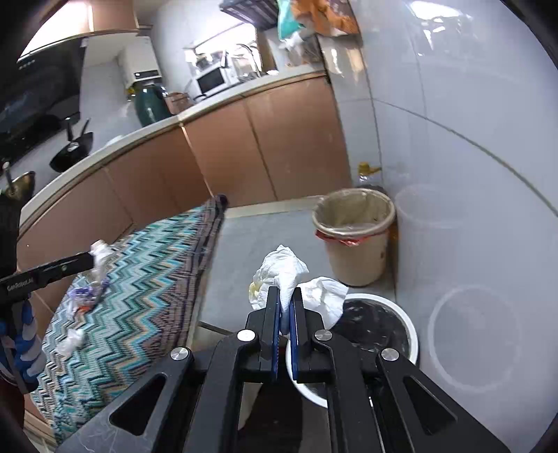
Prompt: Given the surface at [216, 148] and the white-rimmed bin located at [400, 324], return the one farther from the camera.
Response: Measured from the camera, the farther of the surface at [216, 148] and the white-rimmed bin located at [400, 324] is the surface at [216, 148].

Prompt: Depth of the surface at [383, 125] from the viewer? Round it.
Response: The distance between the lens and the surface at [383, 125] is 58 cm.

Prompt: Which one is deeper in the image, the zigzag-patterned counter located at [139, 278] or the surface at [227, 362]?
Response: Of the surface at [227, 362] and the zigzag-patterned counter located at [139, 278], the camera is farther from the zigzag-patterned counter located at [139, 278].

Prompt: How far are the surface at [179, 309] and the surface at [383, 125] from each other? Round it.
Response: The segment joining the surface at [179, 309] and the surface at [383, 125] has a length of 73 cm.

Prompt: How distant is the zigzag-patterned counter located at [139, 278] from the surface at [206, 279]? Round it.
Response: The direct distance between the surface at [206, 279] and the zigzag-patterned counter located at [139, 278] works out to 16 cm.

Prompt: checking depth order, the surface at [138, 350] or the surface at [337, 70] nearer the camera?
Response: Looking at the surface at [138, 350] and the surface at [337, 70], what sits nearer the lens is the surface at [138, 350].

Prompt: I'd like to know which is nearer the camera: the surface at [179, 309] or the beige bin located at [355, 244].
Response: Checking the surface at [179, 309] against the beige bin located at [355, 244], the one with less depth is the surface at [179, 309].

